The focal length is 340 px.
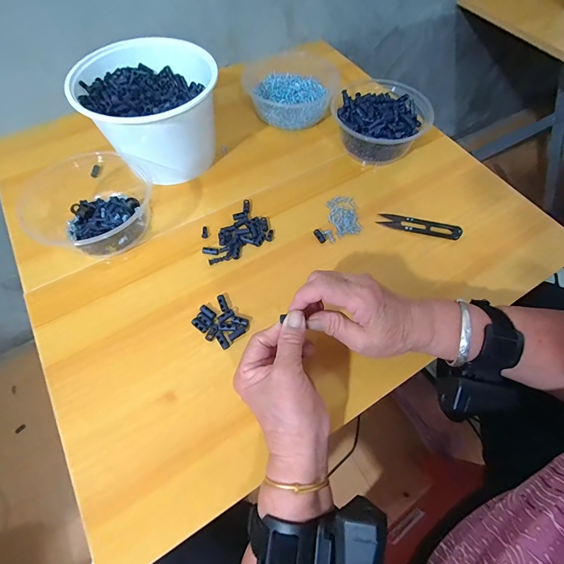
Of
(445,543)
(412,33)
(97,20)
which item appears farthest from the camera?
(412,33)

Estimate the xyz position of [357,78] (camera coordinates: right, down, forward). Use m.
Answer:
(0.127, -0.340, 0.551)

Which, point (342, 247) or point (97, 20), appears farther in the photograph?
point (97, 20)

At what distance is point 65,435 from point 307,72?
550 millimetres

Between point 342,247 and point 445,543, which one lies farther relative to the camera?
point 342,247

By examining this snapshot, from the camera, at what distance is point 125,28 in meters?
0.519

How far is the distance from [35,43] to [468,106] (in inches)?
38.31

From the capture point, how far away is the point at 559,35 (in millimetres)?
548

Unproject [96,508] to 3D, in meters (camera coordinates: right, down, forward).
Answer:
(-0.143, 0.176, 0.277)

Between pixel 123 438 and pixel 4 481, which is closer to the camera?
pixel 123 438

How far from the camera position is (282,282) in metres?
0.382

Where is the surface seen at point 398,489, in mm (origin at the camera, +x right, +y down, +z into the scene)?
(233, 411, 669)

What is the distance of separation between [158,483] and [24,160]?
0.444 meters

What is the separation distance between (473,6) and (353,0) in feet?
0.809

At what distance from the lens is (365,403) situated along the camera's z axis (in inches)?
12.51

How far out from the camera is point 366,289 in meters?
0.268

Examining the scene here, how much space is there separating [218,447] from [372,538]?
0.462 ft

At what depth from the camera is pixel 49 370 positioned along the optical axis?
33.2 cm

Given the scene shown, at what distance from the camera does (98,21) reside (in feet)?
1.659

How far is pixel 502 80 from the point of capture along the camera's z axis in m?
0.850

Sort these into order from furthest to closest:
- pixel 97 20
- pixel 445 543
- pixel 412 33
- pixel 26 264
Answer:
1. pixel 412 33
2. pixel 97 20
3. pixel 26 264
4. pixel 445 543

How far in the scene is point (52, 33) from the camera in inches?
19.61

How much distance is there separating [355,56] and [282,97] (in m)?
0.289
